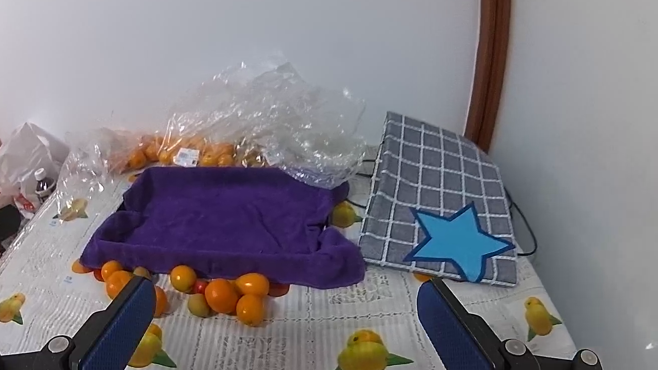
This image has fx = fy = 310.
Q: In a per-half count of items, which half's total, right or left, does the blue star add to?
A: right
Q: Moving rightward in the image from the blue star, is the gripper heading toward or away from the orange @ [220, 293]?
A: away from
